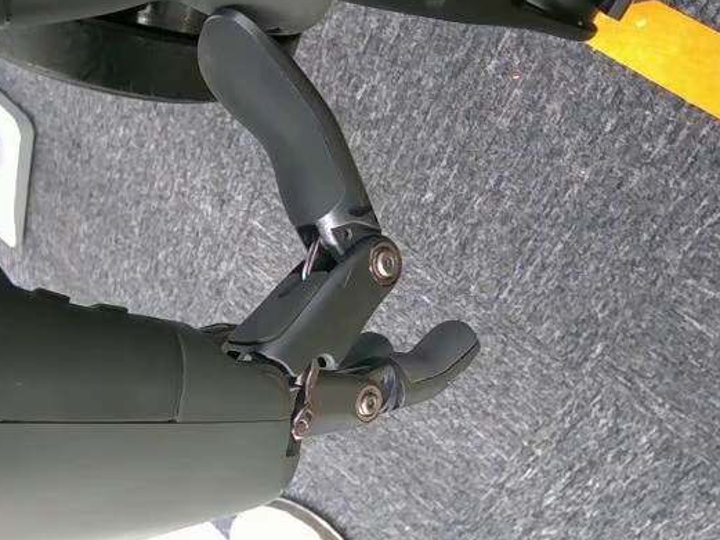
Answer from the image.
The depth of the point at (470, 278) is 74.3 cm.
The camera's distance to the point at (547, 270) comes out to 68.4 cm.
The z-distance from the camera to the point at (564, 339) is 70.2 cm.
The point at (547, 270) and the point at (635, 329) sit about 11.2 cm from each other.
